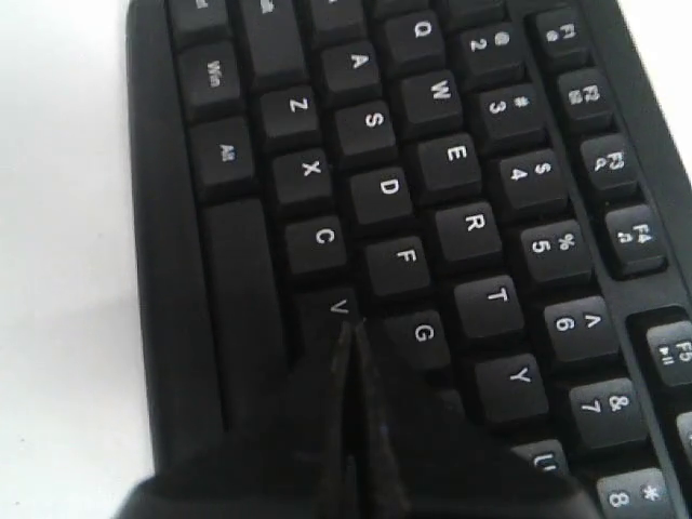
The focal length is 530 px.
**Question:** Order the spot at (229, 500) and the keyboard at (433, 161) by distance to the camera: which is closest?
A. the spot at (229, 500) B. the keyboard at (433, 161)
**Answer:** A

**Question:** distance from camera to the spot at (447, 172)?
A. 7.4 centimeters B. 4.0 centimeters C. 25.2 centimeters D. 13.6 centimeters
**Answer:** D

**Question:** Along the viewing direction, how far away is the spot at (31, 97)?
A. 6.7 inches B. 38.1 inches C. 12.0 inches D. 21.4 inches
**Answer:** A

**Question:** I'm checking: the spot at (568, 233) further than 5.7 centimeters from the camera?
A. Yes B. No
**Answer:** A

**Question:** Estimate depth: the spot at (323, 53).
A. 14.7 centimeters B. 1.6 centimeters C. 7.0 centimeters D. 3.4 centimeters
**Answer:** A

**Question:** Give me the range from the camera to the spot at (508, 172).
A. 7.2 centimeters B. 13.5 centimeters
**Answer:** B

